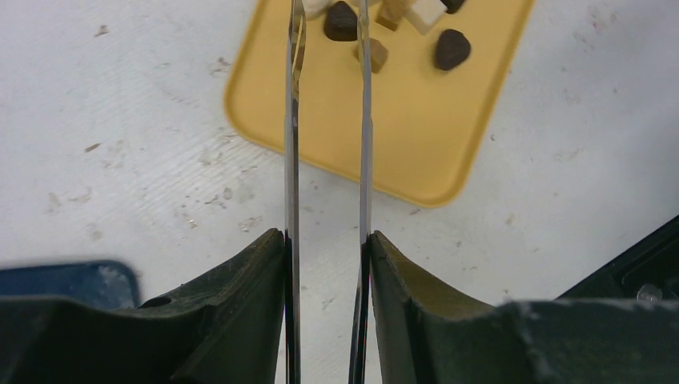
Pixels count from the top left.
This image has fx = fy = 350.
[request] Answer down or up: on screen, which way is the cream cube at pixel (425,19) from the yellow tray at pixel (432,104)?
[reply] up
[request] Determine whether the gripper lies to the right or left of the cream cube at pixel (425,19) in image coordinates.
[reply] left
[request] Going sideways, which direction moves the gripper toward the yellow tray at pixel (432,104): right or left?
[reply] right
